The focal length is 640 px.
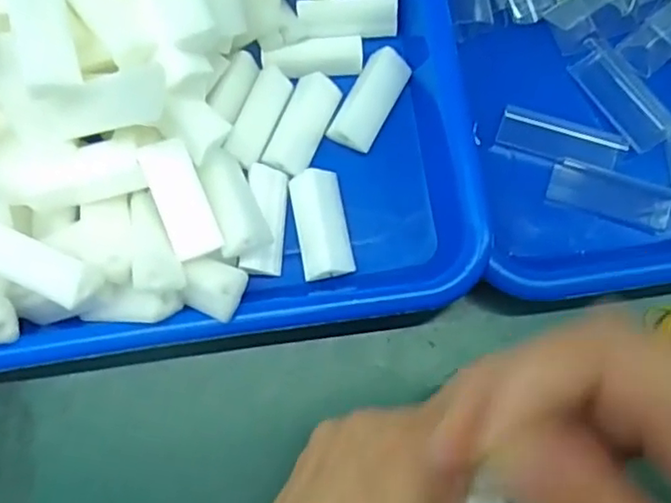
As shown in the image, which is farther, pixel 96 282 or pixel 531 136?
pixel 531 136

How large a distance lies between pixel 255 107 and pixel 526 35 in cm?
13.3

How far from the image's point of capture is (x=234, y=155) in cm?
27.4

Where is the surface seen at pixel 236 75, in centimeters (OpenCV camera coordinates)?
(-4.3, -7.7, 28.0)

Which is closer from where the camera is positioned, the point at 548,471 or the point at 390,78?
the point at 548,471

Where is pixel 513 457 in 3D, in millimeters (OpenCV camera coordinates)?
(40, 46, 143)

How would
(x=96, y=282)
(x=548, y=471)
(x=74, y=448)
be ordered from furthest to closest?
(x=74, y=448) → (x=96, y=282) → (x=548, y=471)

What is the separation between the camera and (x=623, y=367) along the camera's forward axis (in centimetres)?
13.6

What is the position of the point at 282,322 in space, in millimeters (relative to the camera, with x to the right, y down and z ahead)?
(-21, 28, 249)

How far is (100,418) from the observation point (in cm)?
27.1

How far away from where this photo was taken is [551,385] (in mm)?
141

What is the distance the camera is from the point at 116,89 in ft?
0.710

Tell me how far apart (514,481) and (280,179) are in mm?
169

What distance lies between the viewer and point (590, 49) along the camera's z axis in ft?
0.961

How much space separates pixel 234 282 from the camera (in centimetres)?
24.1

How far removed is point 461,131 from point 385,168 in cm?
3.9

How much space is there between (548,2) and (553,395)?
0.214m

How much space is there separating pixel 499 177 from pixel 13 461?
0.242 meters

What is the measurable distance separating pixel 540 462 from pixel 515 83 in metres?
0.209

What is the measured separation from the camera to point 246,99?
280mm

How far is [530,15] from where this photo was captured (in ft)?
0.973

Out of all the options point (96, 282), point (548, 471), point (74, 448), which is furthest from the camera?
point (74, 448)

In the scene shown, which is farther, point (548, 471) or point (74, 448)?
point (74, 448)
